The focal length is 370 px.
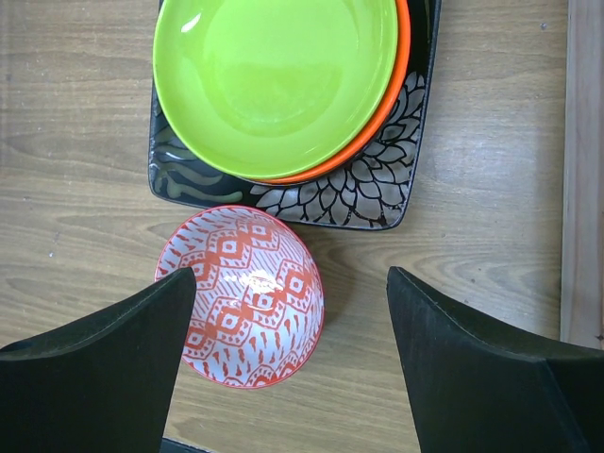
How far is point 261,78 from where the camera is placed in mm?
228

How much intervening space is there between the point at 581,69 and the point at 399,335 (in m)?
0.190

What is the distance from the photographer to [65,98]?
1.063ft

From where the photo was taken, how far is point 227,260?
27.9cm

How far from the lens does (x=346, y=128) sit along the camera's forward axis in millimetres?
204

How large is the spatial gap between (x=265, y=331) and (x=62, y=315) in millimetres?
212

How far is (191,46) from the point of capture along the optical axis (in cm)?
23.4

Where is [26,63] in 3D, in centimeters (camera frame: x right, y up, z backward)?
(-25.2, 15.0, -33.2)

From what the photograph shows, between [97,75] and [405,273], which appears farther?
[97,75]

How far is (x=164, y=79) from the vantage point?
0.233 m

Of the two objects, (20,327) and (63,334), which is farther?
(20,327)

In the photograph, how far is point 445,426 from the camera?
0.088 metres

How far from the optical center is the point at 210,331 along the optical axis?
270mm

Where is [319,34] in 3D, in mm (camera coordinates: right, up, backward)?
(9, 113, -214)

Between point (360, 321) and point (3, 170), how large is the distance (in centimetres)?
36.0

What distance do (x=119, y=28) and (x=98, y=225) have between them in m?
0.167

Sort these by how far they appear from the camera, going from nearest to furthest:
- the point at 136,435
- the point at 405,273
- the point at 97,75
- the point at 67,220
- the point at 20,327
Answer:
1. the point at 136,435
2. the point at 405,273
3. the point at 97,75
4. the point at 67,220
5. the point at 20,327

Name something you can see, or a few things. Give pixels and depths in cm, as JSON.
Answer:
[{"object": "orange plate", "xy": [401, 75], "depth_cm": 19.5}, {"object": "lime-green plate", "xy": [274, 75], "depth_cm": 22.5}, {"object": "black square floral plate", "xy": [378, 184], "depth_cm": 24.1}, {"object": "red-patterned bowl", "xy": [247, 298], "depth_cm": 28.2}]
